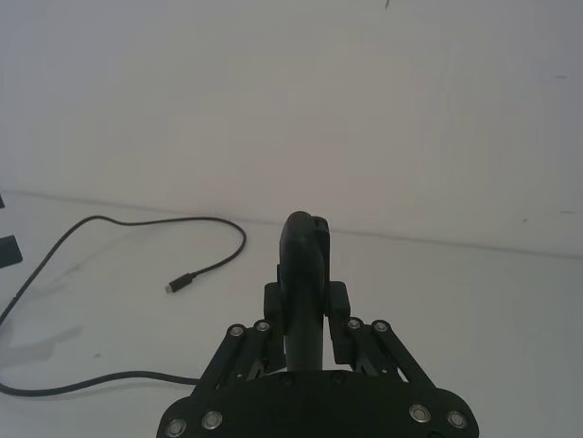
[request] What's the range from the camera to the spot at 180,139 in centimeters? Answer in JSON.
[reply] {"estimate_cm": 65.9}
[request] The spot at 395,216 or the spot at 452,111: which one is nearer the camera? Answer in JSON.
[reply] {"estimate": "spot at 452,111"}
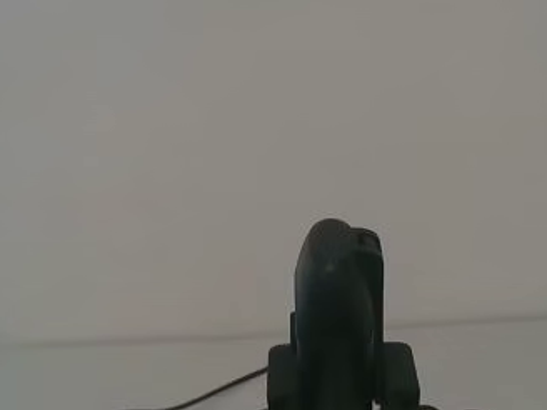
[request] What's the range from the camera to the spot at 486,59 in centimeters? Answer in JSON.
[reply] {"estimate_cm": 59.1}
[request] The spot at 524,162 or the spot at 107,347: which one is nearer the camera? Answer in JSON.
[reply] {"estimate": "spot at 524,162"}
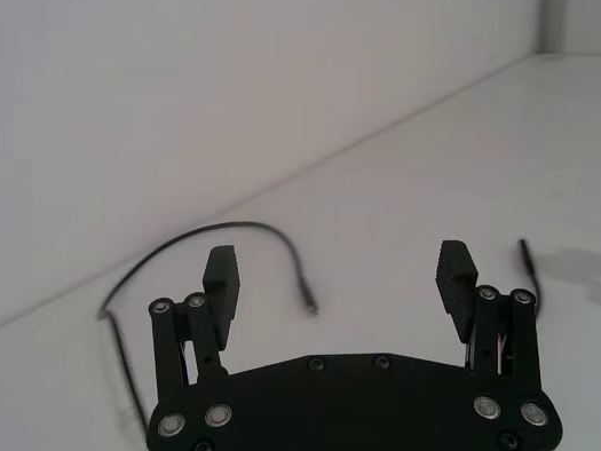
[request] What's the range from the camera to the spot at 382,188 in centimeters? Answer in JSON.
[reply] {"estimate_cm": 53.7}
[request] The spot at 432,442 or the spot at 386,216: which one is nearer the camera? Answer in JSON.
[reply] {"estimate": "spot at 432,442"}
